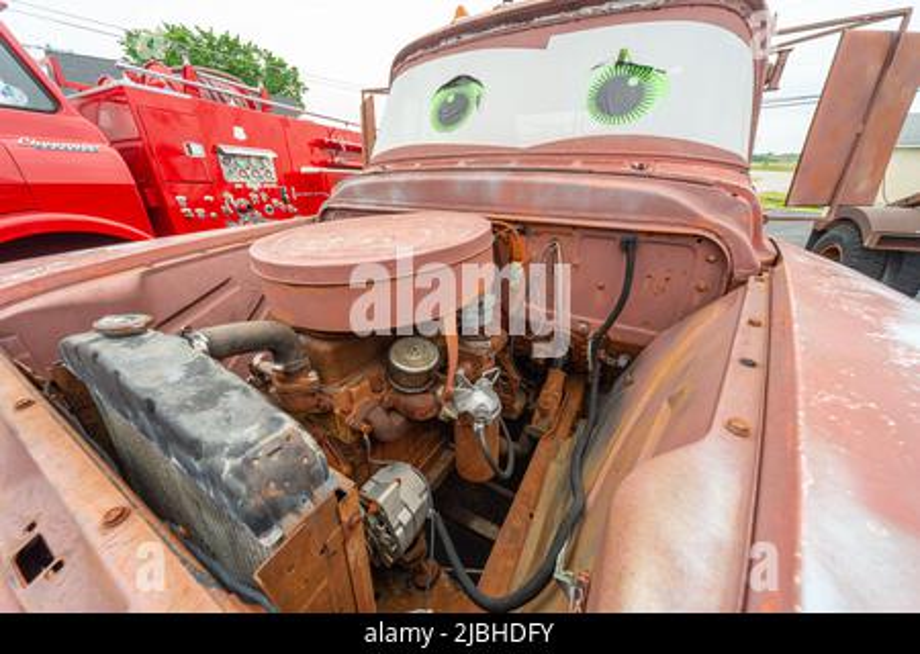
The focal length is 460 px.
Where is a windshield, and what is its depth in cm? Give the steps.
Position in the image: (581, 90)
Opposite edges: (389, 107), (753, 78)
Size in the image = sqrt((753 - 389)^2 + (107 - 78)^2) = 365 px
Physical size ≈ 120.3 cm
Distance from the camera = focal length * physical size / size in the image = 460 * 120.3 / 365 = 151.6 cm
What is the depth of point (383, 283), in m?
0.898
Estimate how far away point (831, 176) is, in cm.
165.0
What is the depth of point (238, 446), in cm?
65.2
